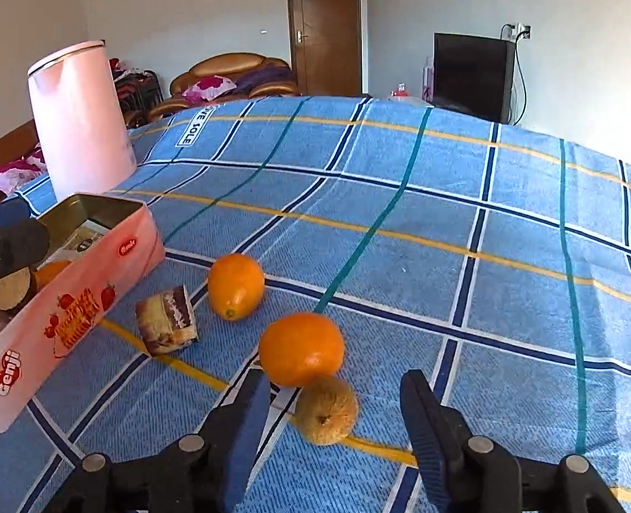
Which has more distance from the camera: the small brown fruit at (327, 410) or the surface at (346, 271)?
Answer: The surface at (346, 271) is more distant.
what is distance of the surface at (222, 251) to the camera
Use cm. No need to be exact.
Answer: Looks like 25 centimeters.
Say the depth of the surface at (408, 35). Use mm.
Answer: I'd say 2505 millimeters.
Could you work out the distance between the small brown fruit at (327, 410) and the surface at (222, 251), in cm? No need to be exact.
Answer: Around 16 centimeters, point to point.
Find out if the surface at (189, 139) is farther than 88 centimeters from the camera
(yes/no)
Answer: No.
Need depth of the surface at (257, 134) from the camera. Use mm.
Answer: 401 millimeters, roughly.
